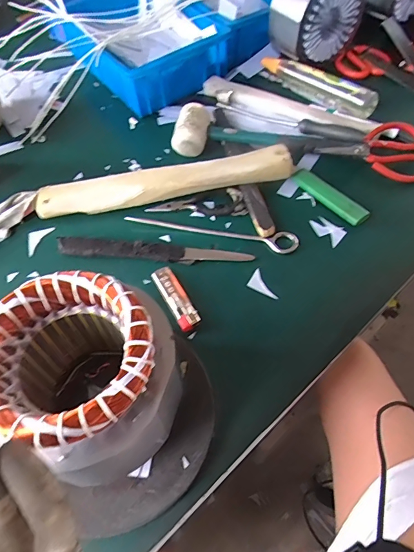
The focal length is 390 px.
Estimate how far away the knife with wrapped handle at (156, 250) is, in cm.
49.5
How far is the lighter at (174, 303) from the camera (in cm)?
45.9
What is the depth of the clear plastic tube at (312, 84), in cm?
65.9
